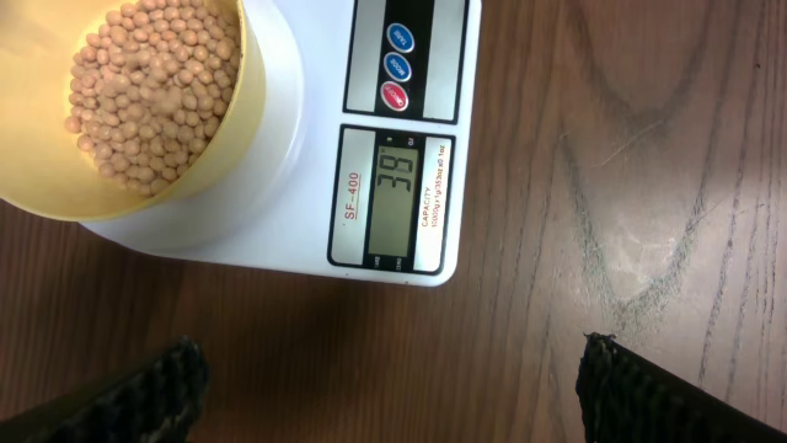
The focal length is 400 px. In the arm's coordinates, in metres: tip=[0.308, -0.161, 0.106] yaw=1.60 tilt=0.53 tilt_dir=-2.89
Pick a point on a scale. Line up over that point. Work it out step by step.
Scale: at (335, 204)
Spot straight below the gripper: (421, 300)
Error right in the image ≈ -0.042 m
Error up in the image ≈ 0.048 m
Image right, in the arm's axes = (cos(yaw), sin(yaw)) = (cos(1.60), sin(1.60)) = (-0.029, 1.000)
Image up, in the arm's axes = (-sin(yaw), cos(yaw)) = (-1.000, -0.029)
Move = error right * image right + error up * image up = -0.042 * (-0.029, 1.000) + 0.048 * (-1.000, -0.029) = (-0.047, -0.043) m
Goal = tip + move = (0.308, -0.161) + (-0.047, -0.043) = (0.261, -0.204) m
Length of the move = sqrt((-0.047)^2 + (-0.043)^2) = 0.064 m
Lined up before moving (within 0.02 m)? 0.064 >= 0.02, so no
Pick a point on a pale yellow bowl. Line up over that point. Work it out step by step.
Pale yellow bowl: at (53, 185)
Spot straight below the gripper: (421, 300)
Error right in the image ≈ -0.142 m
Error up in the image ≈ 0.050 m
Image right, in the arm's axes = (cos(yaw), sin(yaw)) = (cos(1.60), sin(1.60)) = (-0.029, 1.000)
Image up, in the arm's axes = (-sin(yaw), cos(yaw)) = (-1.000, -0.029)
Move = error right * image right + error up * image up = -0.142 * (-0.029, 1.000) + 0.050 * (-1.000, -0.029) = (-0.046, -0.143) m
Goal = tip + move = (0.308, -0.161) + (-0.046, -0.143) = (0.262, -0.304) m
Length of the move = sqrt((-0.046)^2 + (-0.143)^2) = 0.150 m
Lined up before moving (within 0.02 m)? 0.150 >= 0.02, so no
